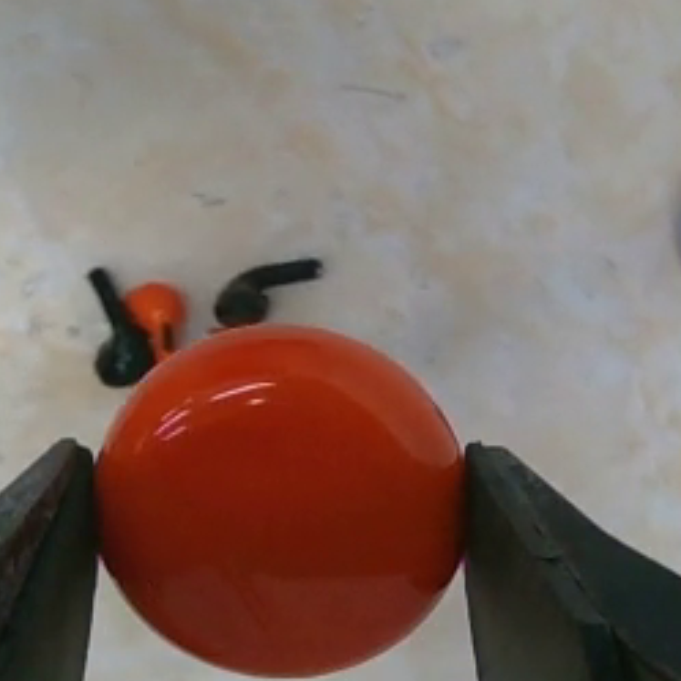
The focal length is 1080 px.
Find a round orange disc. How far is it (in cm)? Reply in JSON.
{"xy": [277, 469], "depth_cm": 12.9}
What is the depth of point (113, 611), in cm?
28.8
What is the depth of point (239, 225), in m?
0.297
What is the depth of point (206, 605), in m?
0.135
